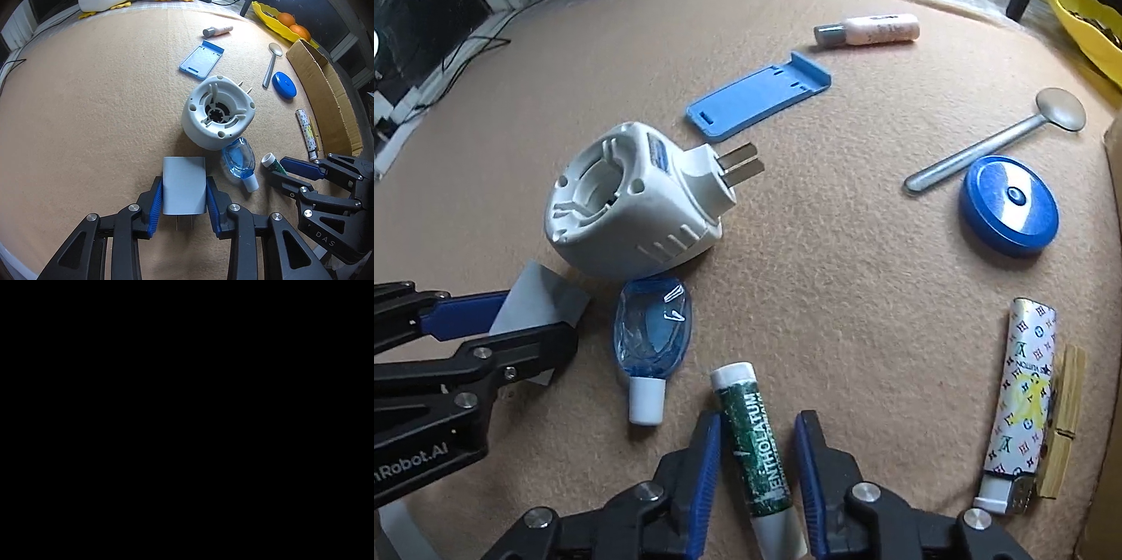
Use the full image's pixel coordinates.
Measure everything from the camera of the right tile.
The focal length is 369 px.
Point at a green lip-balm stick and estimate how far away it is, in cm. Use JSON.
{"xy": [758, 445], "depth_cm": 11.4}
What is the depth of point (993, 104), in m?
0.15
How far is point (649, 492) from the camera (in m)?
0.08
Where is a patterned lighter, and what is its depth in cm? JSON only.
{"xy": [1021, 397], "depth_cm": 10.5}
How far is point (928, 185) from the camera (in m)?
0.14
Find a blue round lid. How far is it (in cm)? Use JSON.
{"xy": [1009, 206], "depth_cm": 12.2}
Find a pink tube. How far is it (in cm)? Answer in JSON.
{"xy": [869, 28], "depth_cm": 16.6}
